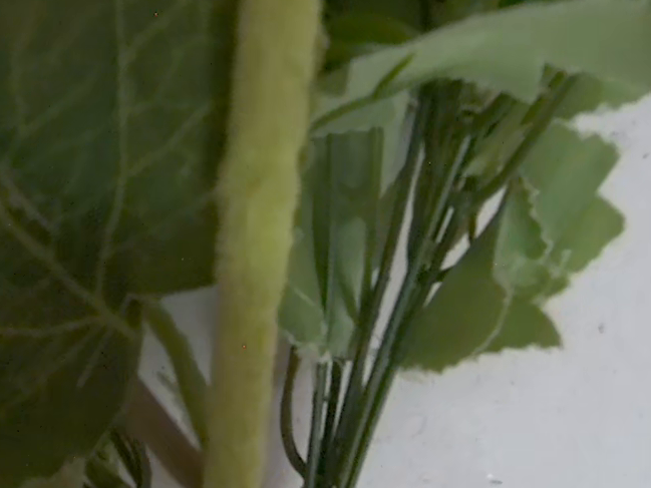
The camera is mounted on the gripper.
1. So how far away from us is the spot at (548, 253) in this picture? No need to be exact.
12 cm
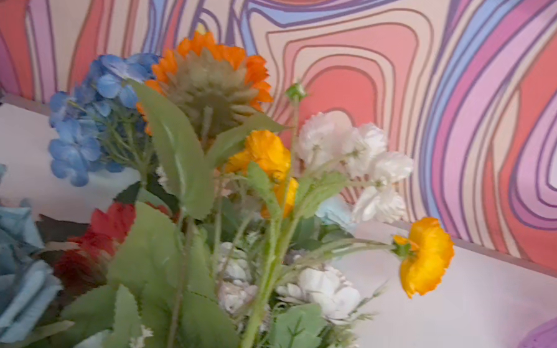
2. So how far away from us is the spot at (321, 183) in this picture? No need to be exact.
36 cm
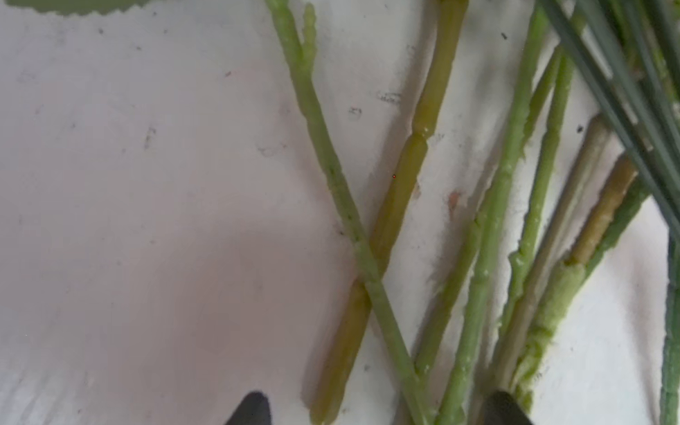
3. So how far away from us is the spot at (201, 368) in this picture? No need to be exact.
12 cm
